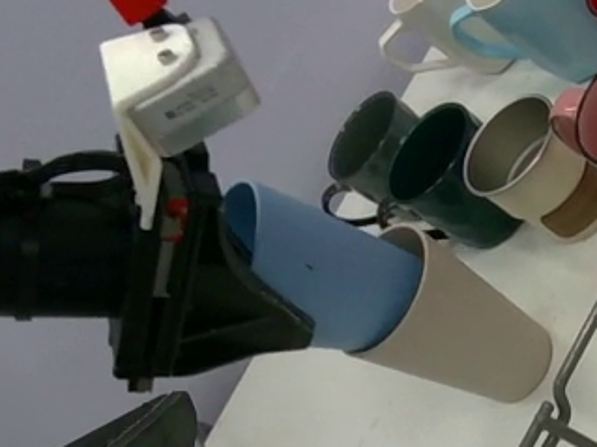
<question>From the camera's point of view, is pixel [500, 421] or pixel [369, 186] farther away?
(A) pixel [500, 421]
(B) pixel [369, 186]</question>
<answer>(B)</answer>
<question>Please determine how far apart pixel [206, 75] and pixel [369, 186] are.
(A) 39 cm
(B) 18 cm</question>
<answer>(A)</answer>
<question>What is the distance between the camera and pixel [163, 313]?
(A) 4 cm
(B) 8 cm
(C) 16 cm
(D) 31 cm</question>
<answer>(D)</answer>
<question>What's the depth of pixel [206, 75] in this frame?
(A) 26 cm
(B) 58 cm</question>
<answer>(A)</answer>
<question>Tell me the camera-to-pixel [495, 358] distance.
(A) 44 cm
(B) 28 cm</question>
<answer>(A)</answer>
